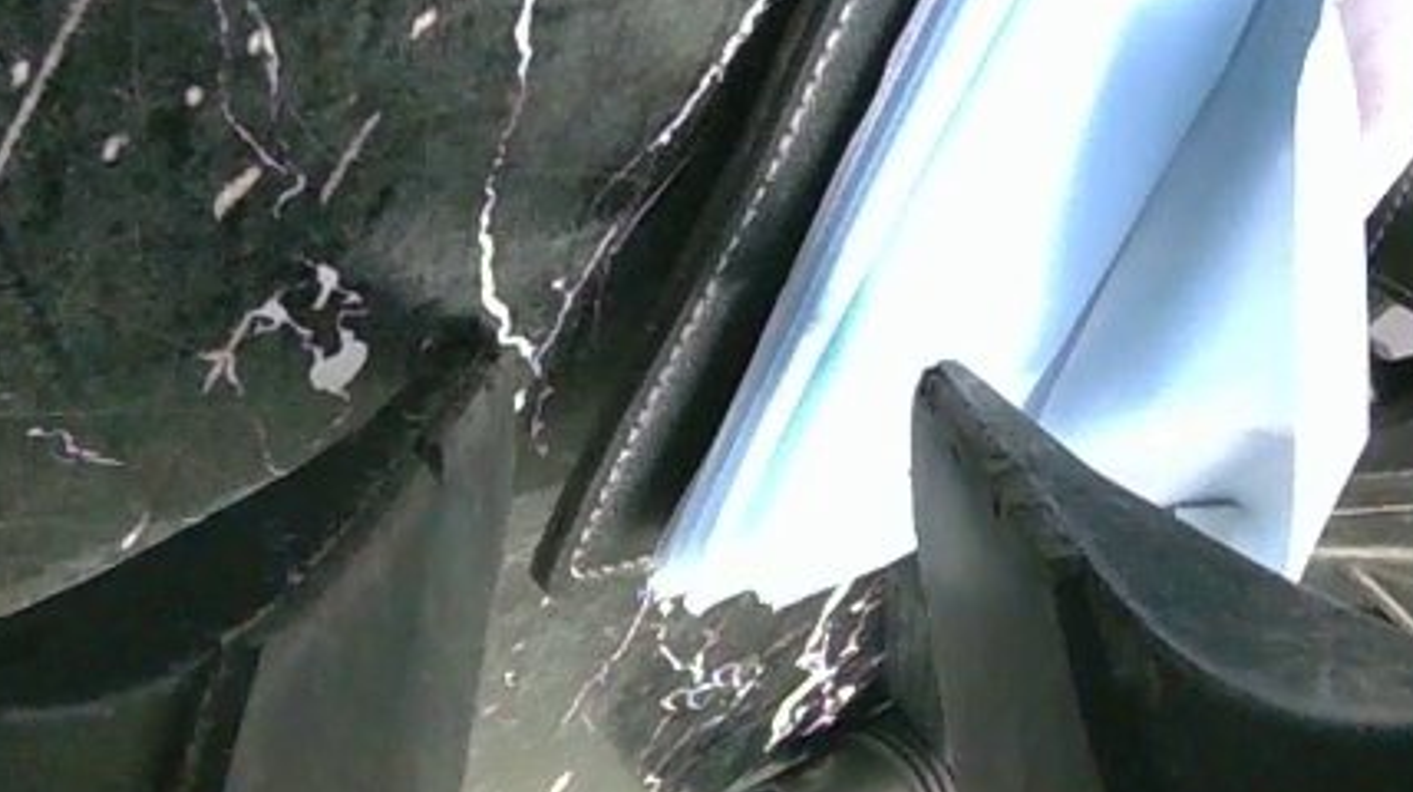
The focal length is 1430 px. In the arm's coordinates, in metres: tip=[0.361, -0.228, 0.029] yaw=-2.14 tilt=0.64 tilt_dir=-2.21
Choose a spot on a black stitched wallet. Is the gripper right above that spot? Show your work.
Black stitched wallet: at (685, 334)
Spot straight below the gripper: (623, 286)
Gap right in the picture ≈ 0.005 m
Gap up in the picture ≈ -0.008 m
Picture right, in the arm's axes = (cos(yaw), sin(yaw)) = (cos(-2.14), sin(-2.14)) = (-0.539, -0.842)
Picture up, in the arm's axes = (-sin(yaw), cos(yaw)) = (0.842, -0.539)
Move = gap right × picture right + gap up × picture up = 0.005 × (-0.539, -0.842) + (-0.008) × (0.842, -0.539) = (-0.009, 0.000) m
Target = tip + move = (0.361, -0.228) + (-0.009, 0.000) = (0.352, -0.228) m
Length of the move = √((-0.009)² + 0.000²) = 0.009 m
Lined up (within 0.02 m)? 0.009 < 0.02, so yes
